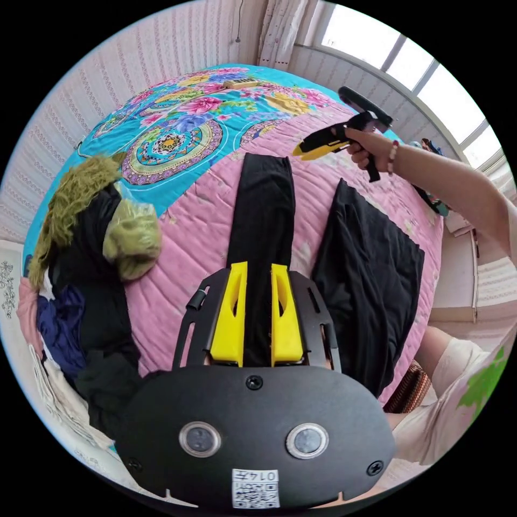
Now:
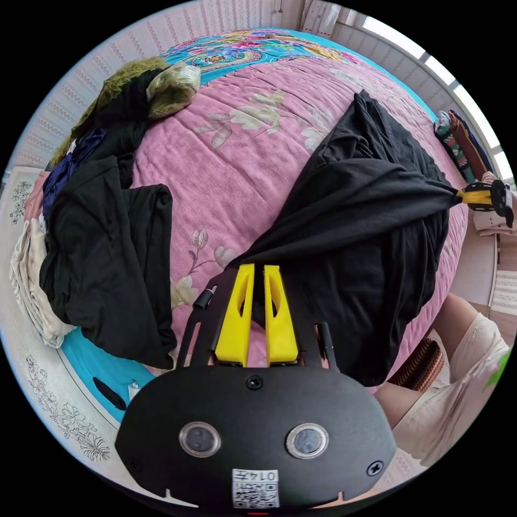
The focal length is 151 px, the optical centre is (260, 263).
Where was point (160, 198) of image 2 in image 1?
hidden
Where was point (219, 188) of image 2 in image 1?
hidden
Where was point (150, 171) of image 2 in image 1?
[156, 352]
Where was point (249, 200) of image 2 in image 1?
hidden
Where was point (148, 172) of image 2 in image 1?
[154, 353]
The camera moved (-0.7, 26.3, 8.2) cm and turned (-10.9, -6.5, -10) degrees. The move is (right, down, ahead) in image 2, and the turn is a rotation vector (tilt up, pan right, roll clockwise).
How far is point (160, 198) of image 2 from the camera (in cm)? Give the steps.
Same point in image 1: hidden, so can't triangulate
Depth: about 18.5 cm
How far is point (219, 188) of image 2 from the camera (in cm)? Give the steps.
Same point in image 1: hidden, so can't triangulate
Depth: about 20.5 cm
